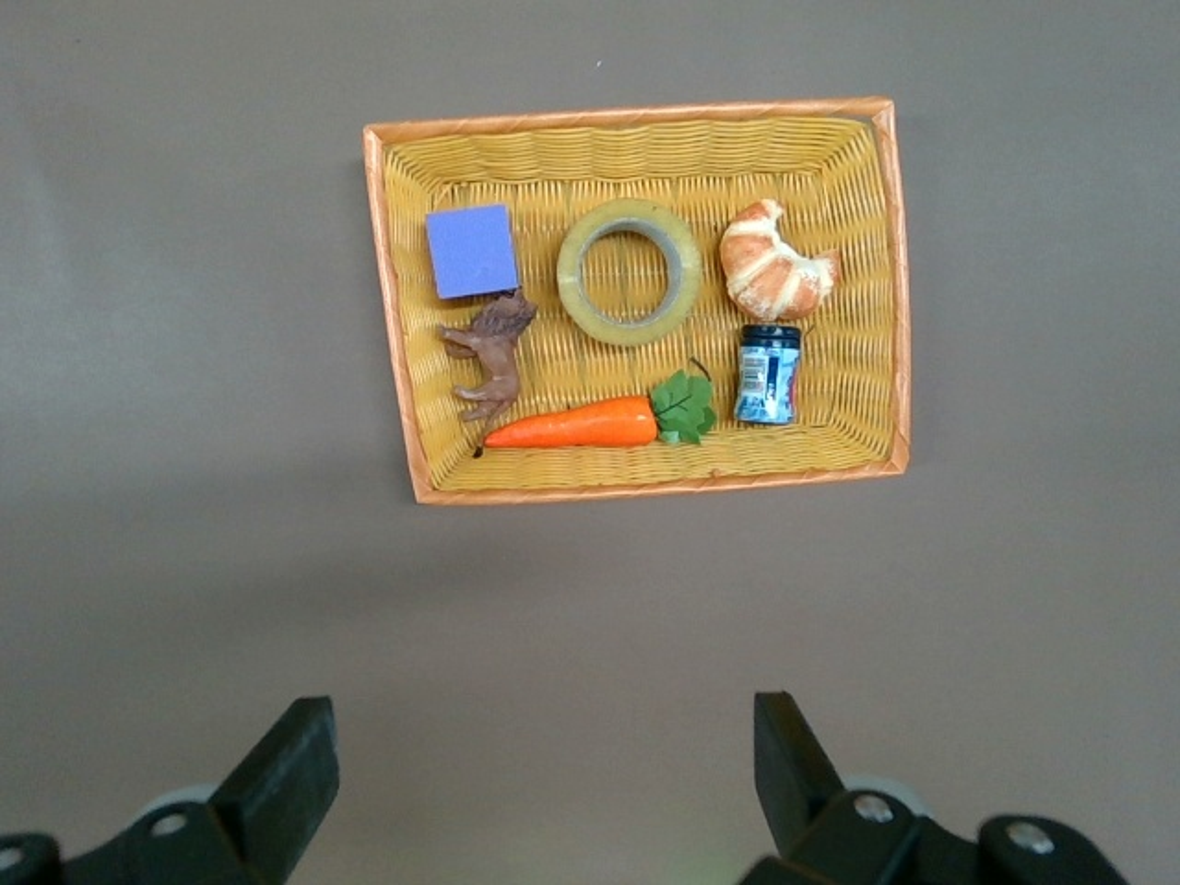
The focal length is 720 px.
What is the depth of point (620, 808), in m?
0.66
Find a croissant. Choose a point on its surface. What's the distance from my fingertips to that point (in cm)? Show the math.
Where the fingertips would meet: at (546, 705), depth ≈ 16.4 cm
Croissant: at (777, 284), depth ≈ 55.7 cm
Ahead = object depth - fingertip depth = 55.7 - 16.4 = 39.3 cm
Right of the fingertips ≈ 15.4 cm
Down from the fingertips ≈ -18.5 cm
Distance = √(ahead² + right² + down²) = √(39.3² + 15.4² + (-18.5)²) = 46.1 cm
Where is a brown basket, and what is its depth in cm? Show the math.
Pixel: (703, 161)
Edge pixels: (388, 317), (905, 285)
Size in the image = √((905 - 388)² + (317 - 285)²) = 518 px
Real size ≈ 39.5 cm
Depth = focal length × real size / size in the image = 720 × 39.5 / 518 = 54.9 cm
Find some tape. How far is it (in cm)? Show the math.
Pixel: (637, 216)
Edge pixels: (629, 200), (629, 345)
Size in the image = 345 - 200 = 145 px
Real size ≈ 11.0 cm
Depth = focal length × real size / size in the image = 720 × 11.0 / 145 = 54.6 cm
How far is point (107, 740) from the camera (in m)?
0.63
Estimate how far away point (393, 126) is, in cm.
50.5
